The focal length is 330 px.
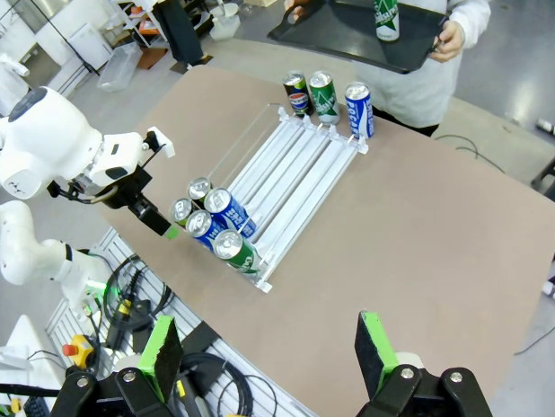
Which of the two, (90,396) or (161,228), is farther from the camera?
(161,228)

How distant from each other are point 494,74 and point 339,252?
2.035 meters

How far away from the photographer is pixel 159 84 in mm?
2720

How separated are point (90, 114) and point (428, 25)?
3381mm

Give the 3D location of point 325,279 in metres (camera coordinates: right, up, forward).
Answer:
(0.090, -0.133, 0.600)

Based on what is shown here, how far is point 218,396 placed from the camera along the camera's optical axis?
685 millimetres

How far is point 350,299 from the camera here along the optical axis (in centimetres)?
56.9

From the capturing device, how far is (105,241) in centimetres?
102.1

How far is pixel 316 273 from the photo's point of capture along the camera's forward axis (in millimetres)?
611

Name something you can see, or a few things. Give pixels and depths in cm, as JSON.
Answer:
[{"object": "rack", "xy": [296, 160], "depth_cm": 73.4}]

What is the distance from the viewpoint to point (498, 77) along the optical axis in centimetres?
172.6

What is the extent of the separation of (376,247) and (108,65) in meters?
3.545

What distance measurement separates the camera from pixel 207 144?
0.855 meters

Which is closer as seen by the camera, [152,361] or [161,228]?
[152,361]

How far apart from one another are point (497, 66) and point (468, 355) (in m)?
2.184

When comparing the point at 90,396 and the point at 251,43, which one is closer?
the point at 90,396

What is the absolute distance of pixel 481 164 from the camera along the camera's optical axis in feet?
1.968

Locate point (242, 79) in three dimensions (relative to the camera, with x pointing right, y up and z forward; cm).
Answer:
(-10.7, 39.2, 94.1)
